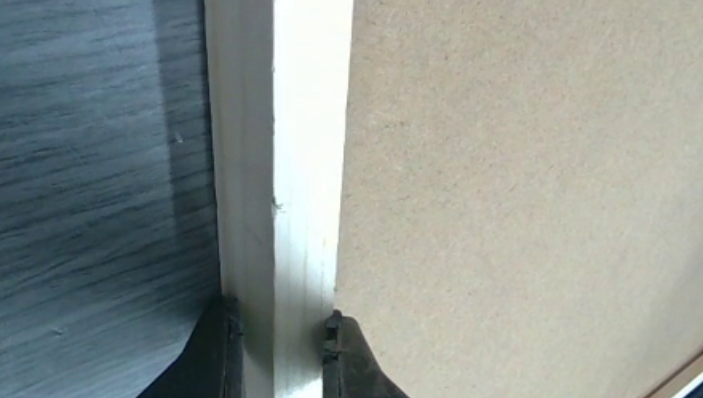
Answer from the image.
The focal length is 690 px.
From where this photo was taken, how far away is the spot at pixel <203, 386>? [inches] It's 4 inches away.
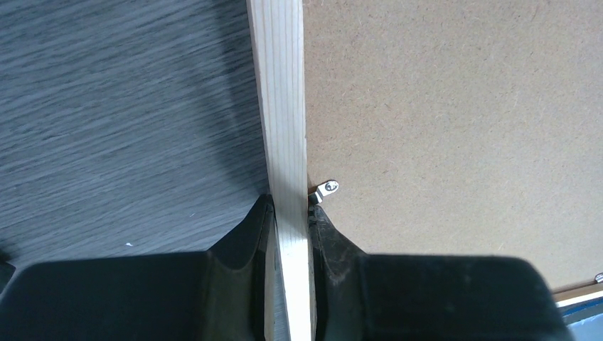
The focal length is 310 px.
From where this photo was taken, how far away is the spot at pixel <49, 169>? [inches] It's 5 inches away.
